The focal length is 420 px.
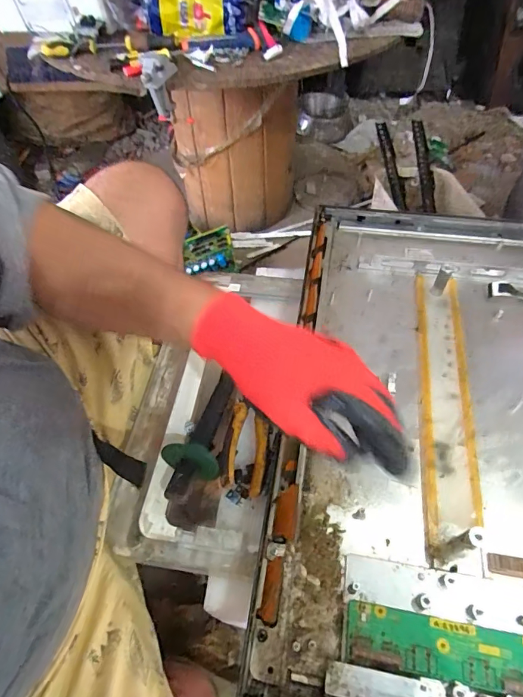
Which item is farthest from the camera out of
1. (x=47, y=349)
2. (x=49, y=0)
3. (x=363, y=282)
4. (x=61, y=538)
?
(x=49, y=0)

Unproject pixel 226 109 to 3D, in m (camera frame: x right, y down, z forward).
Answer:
(-0.069, -0.463, 0.804)

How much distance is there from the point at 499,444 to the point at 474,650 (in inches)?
7.66

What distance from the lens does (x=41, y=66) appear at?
3.565ft

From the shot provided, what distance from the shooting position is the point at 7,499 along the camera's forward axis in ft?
0.893

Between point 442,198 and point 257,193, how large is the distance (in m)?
0.473

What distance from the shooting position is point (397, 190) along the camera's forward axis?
105.2 cm

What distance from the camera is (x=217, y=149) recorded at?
910 mm

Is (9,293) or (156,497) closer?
(9,293)

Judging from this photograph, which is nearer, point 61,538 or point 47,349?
point 61,538

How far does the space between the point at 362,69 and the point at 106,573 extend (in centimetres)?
152.6

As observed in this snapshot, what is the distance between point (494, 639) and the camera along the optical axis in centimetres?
34.9

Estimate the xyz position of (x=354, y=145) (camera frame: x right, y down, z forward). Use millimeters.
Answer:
(299, -652, 1345)

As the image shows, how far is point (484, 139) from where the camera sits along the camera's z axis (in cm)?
136.8

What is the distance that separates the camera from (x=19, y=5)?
70.8 centimetres

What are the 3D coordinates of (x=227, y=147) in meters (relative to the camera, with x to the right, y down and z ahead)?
(-0.074, -0.437, 0.905)

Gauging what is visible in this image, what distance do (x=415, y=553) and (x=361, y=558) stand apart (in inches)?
1.95

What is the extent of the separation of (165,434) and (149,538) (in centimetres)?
11.2

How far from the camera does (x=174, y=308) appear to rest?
0.323 meters

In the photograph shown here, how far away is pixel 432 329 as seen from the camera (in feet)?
1.745

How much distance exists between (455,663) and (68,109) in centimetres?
153.4

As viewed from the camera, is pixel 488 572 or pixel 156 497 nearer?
pixel 488 572

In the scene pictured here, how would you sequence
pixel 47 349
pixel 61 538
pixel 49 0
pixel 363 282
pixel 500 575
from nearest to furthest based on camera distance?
pixel 61 538, pixel 500 575, pixel 47 349, pixel 363 282, pixel 49 0
